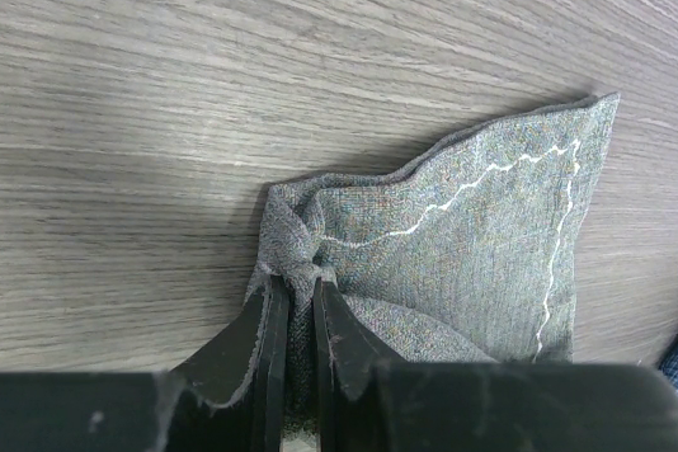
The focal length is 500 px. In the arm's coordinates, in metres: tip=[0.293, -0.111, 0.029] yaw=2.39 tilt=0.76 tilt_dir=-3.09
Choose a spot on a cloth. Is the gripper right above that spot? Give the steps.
Cloth: pixel (445, 250)
Spot straight below the gripper: (283, 278)
Gap right in the image ≈ 0.091 m
Gap up in the image ≈ -0.017 m, after correcting for the viewing angle (in raw pixels, the point is above the landing spot)
Image right, in the arm's axes = (cos(yaw), sin(yaw)) = (cos(2.39), sin(2.39)) = (-0.731, 0.683)
Image up, in the arm's axes = (-sin(yaw), cos(yaw)) = (-0.683, -0.731)
Move = gap right · image right + gap up · image up = 0.091 · (-0.731, 0.683) + (-0.017) · (-0.683, -0.731) = (-0.055, 0.075) m
Goal = tip + move = (0.293, -0.111) + (-0.055, 0.075) = (0.238, -0.036) m
Length of the move = √((-0.055)² + 0.075²) = 0.093 m
Lined up (within 0.02 m)? 0.093 ≥ 0.02, so no
